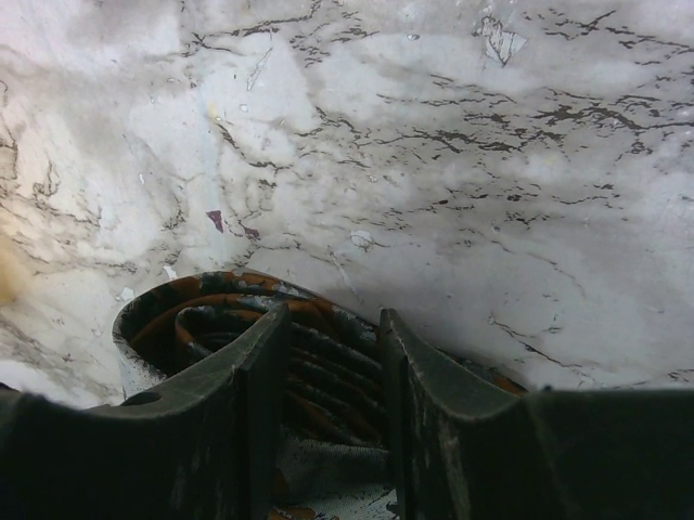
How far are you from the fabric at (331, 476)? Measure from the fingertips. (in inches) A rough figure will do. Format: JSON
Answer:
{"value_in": 2}
